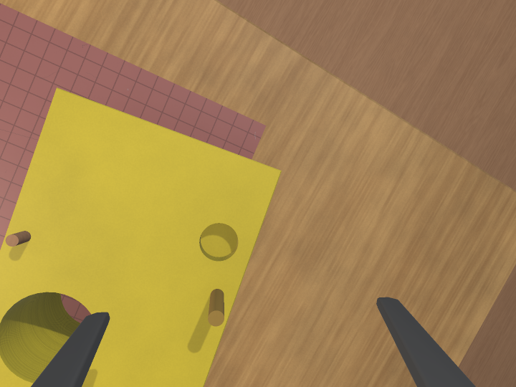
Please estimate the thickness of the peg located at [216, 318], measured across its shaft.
Approximately 0.7 centimeters

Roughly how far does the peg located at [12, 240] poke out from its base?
Approximately 0.9 centimeters

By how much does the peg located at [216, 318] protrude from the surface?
Approximately 2.7 centimeters

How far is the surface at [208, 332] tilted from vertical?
Approximately 90°

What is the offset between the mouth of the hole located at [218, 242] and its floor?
Approximately 0.8 centimeters

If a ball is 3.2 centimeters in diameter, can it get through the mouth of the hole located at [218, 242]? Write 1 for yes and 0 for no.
0

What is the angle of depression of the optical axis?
Approximately 83°

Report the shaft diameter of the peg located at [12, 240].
Approximately 0.5 centimeters

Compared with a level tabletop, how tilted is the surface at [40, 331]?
Approximately 90°

